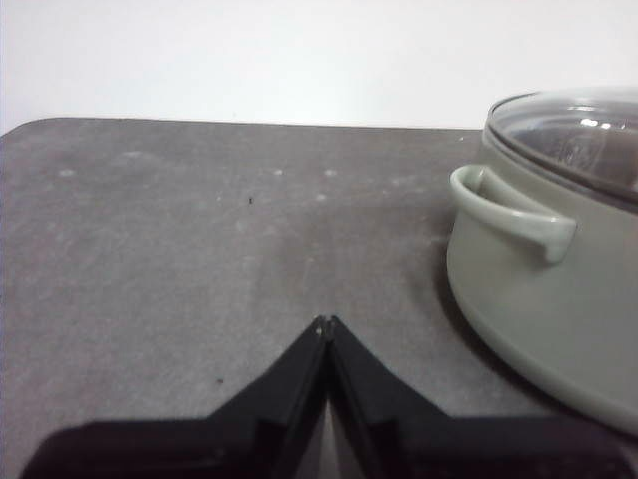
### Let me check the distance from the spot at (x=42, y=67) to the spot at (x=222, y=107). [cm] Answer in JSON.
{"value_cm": 26.1}

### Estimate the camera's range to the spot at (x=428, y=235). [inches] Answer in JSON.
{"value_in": 17.2}

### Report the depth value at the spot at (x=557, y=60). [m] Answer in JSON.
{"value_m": 0.702}

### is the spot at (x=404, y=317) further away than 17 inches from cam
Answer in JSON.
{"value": false}

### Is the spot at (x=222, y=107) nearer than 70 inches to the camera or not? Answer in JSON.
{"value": true}

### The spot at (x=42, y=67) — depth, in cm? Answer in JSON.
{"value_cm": 67.5}

